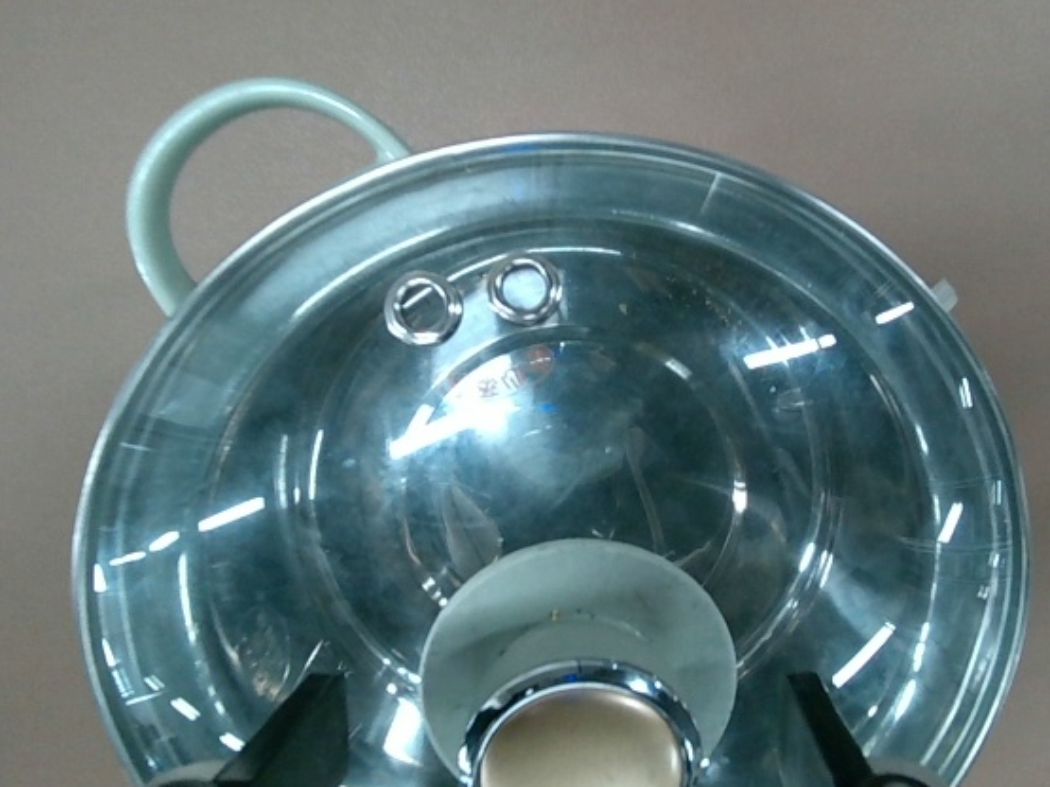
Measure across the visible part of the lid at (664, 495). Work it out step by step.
True size ~ 21.7 cm
Opposite edges: (83, 499), (1020, 493)
Apparent size = sqrt((1020 - 83)**2 + (499 - 493)**2) = 937 px
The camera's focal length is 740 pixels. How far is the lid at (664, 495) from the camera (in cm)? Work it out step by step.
Distance from the camera = focal length * true size / apparent size = 740 * 21.7 / 937 = 17.1 cm
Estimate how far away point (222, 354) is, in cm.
16.0
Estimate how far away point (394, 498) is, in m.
0.18
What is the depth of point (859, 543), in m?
0.18
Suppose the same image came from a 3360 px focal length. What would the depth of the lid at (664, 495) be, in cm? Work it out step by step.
Distance from the camera = focal length * true size / apparent size = 3360 * 21.7 / 937 = 77.8 cm
